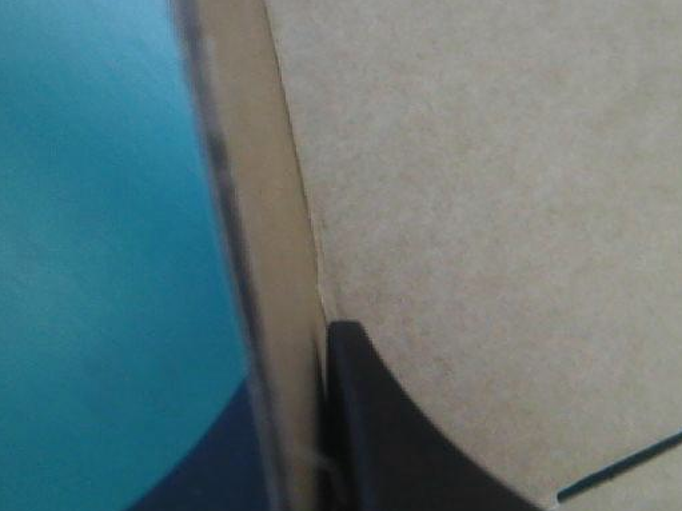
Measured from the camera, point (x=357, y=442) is 0.082 meters away.
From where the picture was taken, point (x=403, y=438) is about 0.081 meters away.
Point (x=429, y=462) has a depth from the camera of 0.076 meters.
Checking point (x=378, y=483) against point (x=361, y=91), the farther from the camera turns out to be point (x=361, y=91).
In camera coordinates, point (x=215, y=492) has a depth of 0.070 meters.
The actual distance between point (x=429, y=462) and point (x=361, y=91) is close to 0.206 meters.
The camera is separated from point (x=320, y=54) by 0.265 meters.
